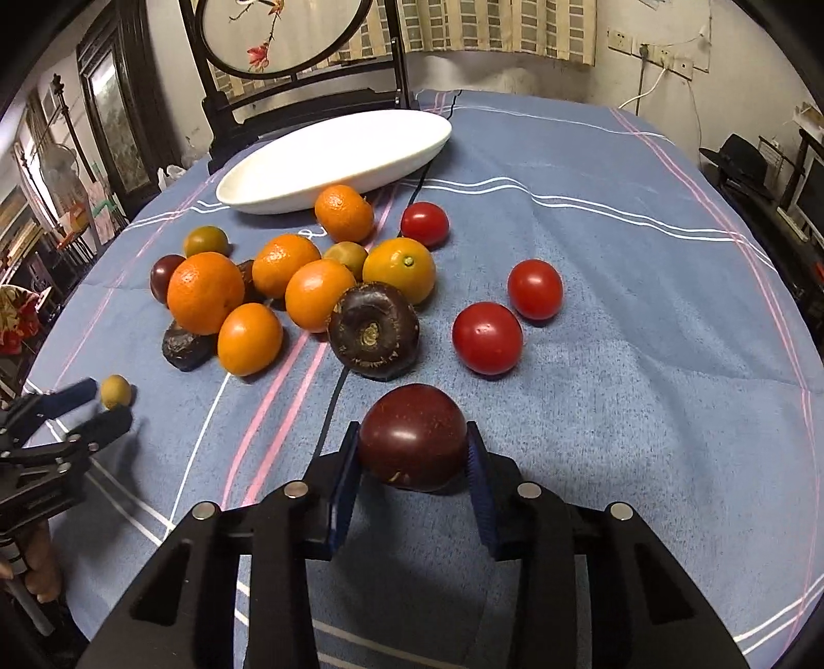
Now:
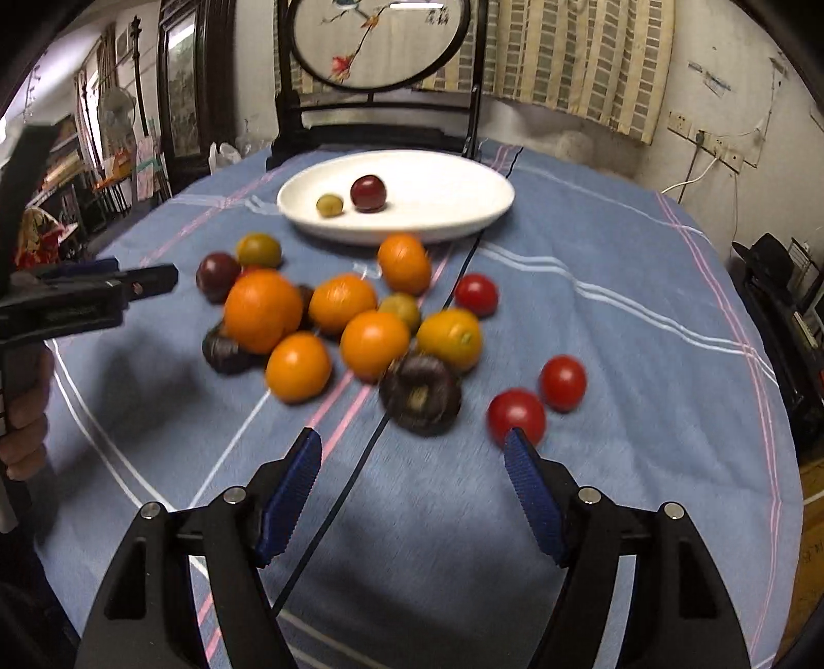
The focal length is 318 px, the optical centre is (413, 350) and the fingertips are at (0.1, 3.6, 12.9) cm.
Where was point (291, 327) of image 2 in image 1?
[235, 300]
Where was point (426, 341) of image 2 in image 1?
[368, 275]
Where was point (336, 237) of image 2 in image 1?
[274, 209]
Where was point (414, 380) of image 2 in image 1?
[360, 316]
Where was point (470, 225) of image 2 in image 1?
[409, 162]
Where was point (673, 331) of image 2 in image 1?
[651, 227]
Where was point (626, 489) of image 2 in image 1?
[634, 395]
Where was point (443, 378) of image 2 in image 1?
[390, 306]
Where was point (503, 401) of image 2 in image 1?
[468, 320]
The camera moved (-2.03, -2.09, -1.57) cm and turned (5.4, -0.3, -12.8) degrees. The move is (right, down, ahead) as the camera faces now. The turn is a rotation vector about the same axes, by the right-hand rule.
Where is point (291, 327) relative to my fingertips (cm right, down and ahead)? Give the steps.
Same point in image 1: (235, 300)
Lens distortion: too large to triangulate
Depth: about 16.7 cm
Right of the camera: about -6.8 cm
Down from the camera: about -1.3 cm
From the fingertips = (right, down, depth) - fingertips = (-6.8, -1.3, 16.7) - (0.1, 3.6, 12.9) = (-6.9, -4.9, 3.8) cm
Would closing now pinch that exact spot? no
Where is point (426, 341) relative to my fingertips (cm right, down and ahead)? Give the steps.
Same point in image 1: (368, 275)
Lens distortion: small
Without the rotation = (368, 275) rotated by (-5.4, 0.3, 12.8) degrees = (385, 298)
Shift in y = 298 - 341 = -43 px
Pixels from centre = 298 - 350 = -52 px
Depth = (focal length * move down - pixels from centre * move ahead) / shift = (318 * (-2.09) - (-52) * (-1.57)) / (-43) = (-664.62 - 81.64) / (-43) = -746.26 / (-43) = 17.4 cm
Right of the camera = (x - centre x) * depth / focal length = (426 - 413) * 17.4 / 318 = 0.7 cm
Down from the camera = (y - centre y) * depth / focal length = (341 - 350) * 17.4 / 318 = -0.5 cm
From the fingertips = (right, down, depth) - fingertips = (0.7, -0.5, 17.4) - (0.1, 3.6, 12.9) = (0.6, -4.1, 4.5) cm
Would closing now pinch that exact spot? no
